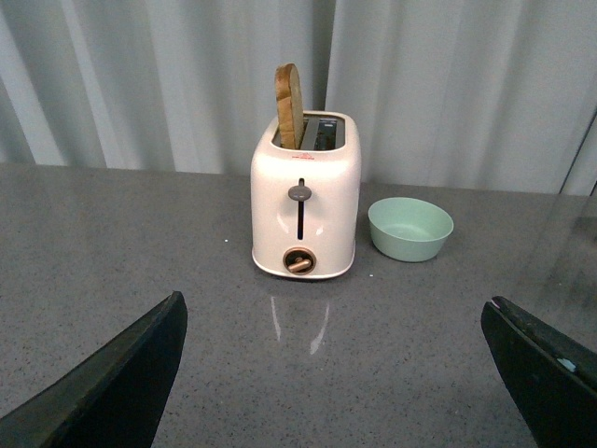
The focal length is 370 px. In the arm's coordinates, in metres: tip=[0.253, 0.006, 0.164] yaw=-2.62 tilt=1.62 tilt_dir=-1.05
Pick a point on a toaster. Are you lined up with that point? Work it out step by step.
Toaster: at (304, 201)
Going straight down, the gripper lands: below the picture
Gap right in the picture: about 0.001 m
Gap up in the picture: about 0.290 m
Picture right, in the arm's axes = (cos(yaw), sin(yaw)) = (cos(-2.62), sin(-2.62)) = (-0.867, -0.498)
Picture up, in the arm's axes = (-sin(yaw), cos(yaw)) = (0.498, -0.867)
Move = gap right * picture right + gap up * picture up = 0.001 * (-0.867, -0.498) + 0.290 * (0.498, -0.867) = (0.144, -0.252) m
New position = tip + move = (0.253, 0.006) + (0.144, -0.252) = (0.397, -0.246) m
Length of the move = sqrt(0.144^2 + (-0.252)^2) = 0.290 m
Lined up (within 0.02 m)? 0.290 >= 0.02, so no
